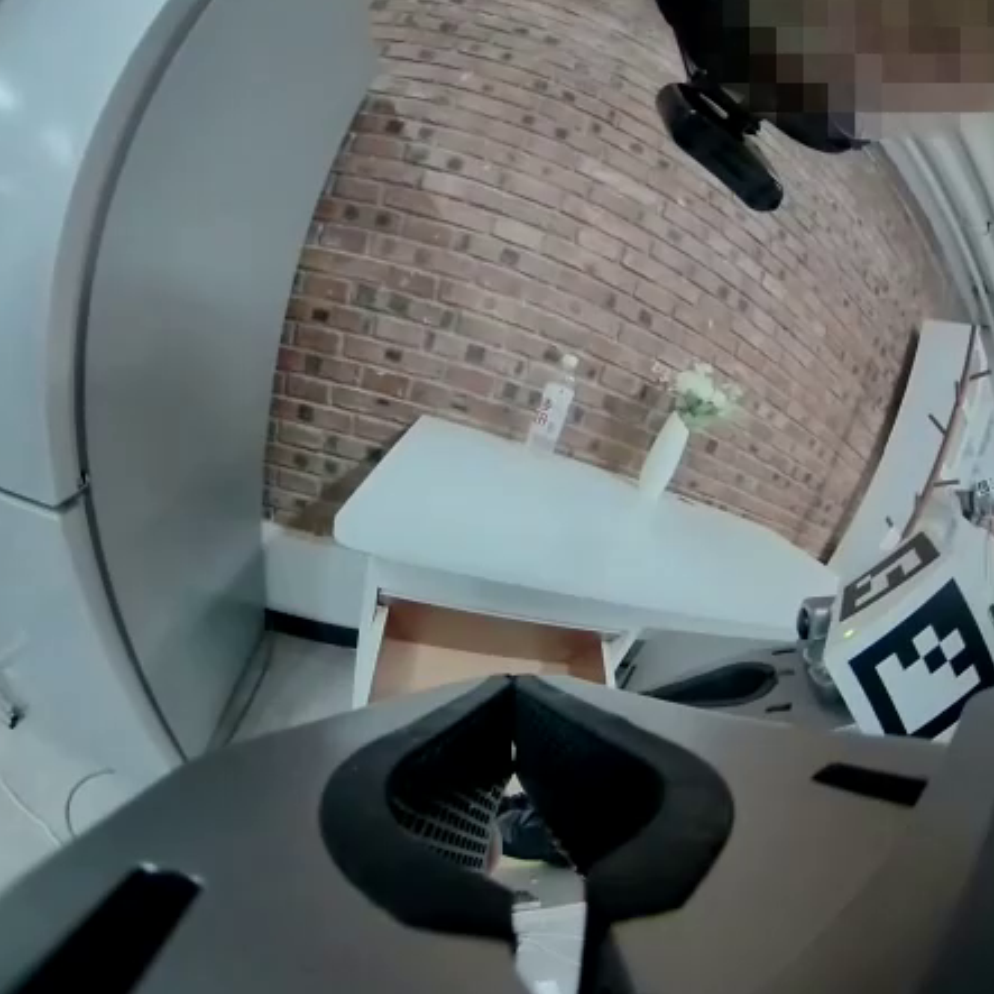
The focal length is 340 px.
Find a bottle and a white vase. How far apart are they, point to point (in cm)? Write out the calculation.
Bottle: at (550, 420), depth ≈ 68.2 cm
White vase: at (665, 456), depth ≈ 73.1 cm
Difference across the image ≈ 27.8 cm
Depth difference = 73.1 − 68.2 = 4.9 cm
Total distance = √(difference across the image² + depth difference²) = √(27.8² + 4.9²) = 28.2 cm
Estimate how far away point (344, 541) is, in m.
0.234
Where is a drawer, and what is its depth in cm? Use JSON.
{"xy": [429, 647], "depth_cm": 42.9}
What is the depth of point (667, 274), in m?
0.693
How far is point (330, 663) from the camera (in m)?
0.866
